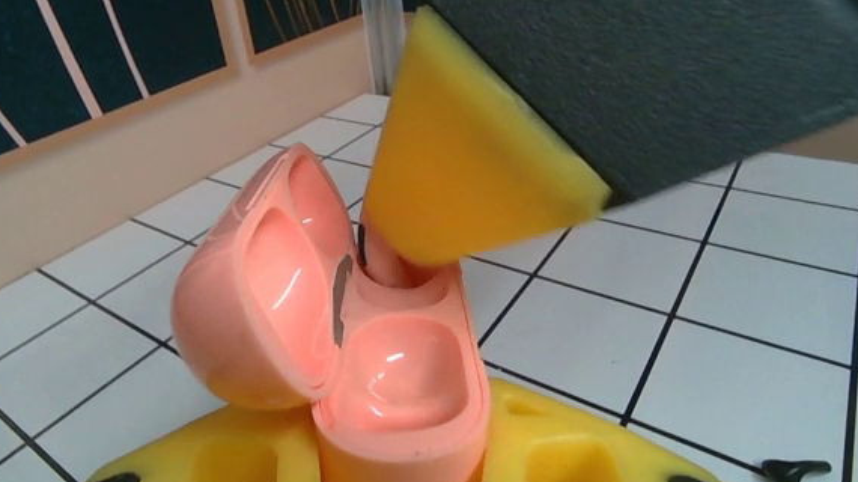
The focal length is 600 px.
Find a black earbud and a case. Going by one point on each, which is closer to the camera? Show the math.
Black earbud: at (791, 470), depth ≈ 28.9 cm
Case: at (402, 387), depth ≈ 7.7 cm
Comparison: 7.7 < 28.9
Answer: case
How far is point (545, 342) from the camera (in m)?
0.394
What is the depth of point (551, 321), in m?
0.411
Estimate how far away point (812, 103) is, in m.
0.063
